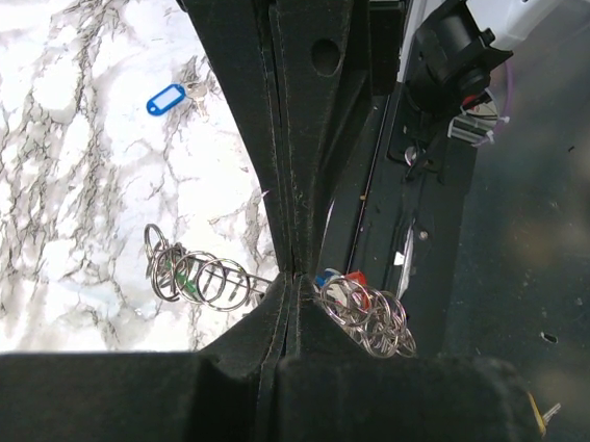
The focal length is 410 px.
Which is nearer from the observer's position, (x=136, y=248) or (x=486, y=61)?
(x=486, y=61)

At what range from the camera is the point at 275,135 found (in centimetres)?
12.5

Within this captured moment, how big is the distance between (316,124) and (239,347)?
0.226 ft

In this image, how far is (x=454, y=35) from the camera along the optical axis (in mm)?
392

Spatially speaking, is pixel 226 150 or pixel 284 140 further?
pixel 226 150

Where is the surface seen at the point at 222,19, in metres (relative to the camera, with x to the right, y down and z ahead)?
(-0.019, -0.053, 0.108)

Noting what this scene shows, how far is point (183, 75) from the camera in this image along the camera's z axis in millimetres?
488

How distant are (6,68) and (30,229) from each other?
186mm

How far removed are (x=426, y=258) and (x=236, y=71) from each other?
0.406 meters

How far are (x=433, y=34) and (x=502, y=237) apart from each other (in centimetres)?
25.6

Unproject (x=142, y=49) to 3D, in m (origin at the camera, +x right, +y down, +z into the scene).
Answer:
(-0.179, -0.202, 0.488)

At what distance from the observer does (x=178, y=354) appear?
3.5 cm

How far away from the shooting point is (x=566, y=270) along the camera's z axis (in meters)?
0.498

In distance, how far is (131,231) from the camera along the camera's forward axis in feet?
1.430

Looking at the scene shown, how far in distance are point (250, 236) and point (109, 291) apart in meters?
0.153

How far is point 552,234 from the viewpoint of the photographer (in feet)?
1.664

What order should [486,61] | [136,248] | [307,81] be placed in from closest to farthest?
[307,81] → [486,61] → [136,248]

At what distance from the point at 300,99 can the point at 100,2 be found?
49.7cm

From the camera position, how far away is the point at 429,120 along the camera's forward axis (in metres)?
0.509

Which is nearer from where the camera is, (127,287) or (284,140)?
(284,140)

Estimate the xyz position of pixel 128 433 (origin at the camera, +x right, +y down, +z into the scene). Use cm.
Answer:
(-1.2, 1.6, 3.0)

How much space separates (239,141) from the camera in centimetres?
47.8

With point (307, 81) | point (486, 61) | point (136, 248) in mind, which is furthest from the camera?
point (136, 248)
